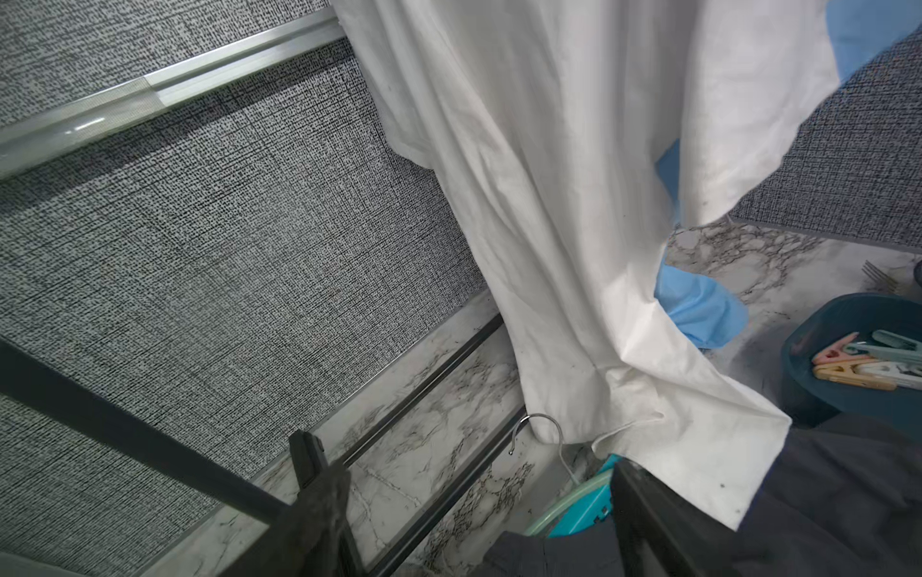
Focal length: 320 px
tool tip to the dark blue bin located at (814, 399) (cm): 39.8
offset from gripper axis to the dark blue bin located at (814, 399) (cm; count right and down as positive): [33.2, 13.7]
